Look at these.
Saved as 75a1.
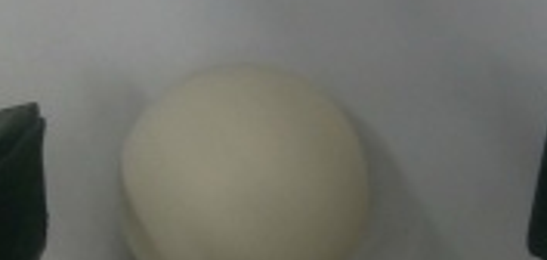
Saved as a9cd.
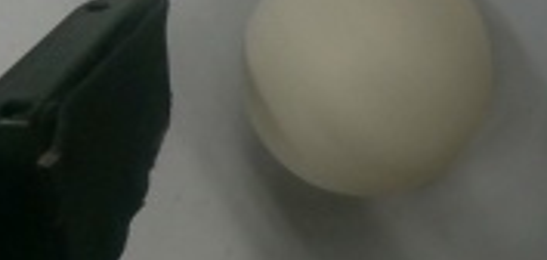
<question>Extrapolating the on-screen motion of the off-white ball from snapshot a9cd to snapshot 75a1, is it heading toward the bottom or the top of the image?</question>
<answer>the bottom</answer>
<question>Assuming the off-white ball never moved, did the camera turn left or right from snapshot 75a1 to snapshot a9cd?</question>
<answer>left</answer>
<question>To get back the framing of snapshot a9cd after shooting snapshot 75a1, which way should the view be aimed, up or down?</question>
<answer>down</answer>
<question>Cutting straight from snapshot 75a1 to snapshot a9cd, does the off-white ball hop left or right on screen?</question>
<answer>right</answer>
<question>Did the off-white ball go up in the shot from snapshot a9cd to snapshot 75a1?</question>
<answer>no</answer>
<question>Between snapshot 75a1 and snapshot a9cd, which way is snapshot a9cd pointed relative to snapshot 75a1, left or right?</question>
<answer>left</answer>
